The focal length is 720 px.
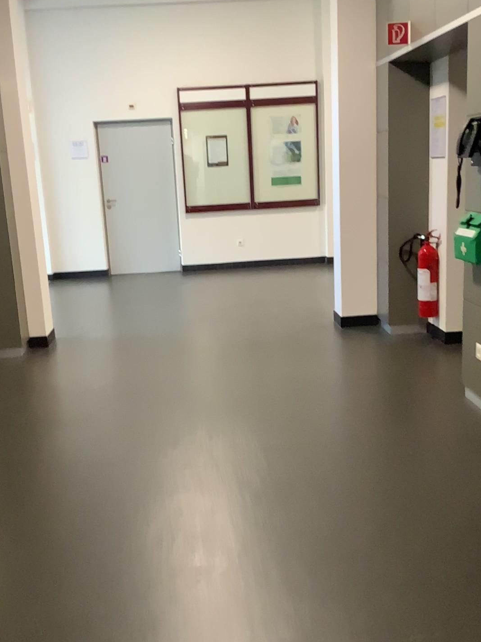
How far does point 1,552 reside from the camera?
9.02ft

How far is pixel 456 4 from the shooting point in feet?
12.5

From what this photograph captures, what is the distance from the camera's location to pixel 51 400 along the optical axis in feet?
14.9

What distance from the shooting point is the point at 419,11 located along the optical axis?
441 cm

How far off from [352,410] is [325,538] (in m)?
1.47

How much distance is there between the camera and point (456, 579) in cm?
247

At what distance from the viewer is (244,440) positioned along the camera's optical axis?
12.3 feet

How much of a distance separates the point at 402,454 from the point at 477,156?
156cm

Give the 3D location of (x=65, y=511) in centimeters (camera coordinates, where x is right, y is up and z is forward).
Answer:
(-74, -81, 304)

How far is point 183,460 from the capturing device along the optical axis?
3514 mm

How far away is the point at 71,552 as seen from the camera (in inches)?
107

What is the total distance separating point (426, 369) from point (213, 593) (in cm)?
286

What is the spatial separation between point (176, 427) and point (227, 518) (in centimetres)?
111

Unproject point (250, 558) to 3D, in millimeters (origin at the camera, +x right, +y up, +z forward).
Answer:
(38, -869, 2634)

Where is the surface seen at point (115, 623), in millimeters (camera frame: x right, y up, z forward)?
(-400, -967, 2301)

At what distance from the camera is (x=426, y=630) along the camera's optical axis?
7.28 ft
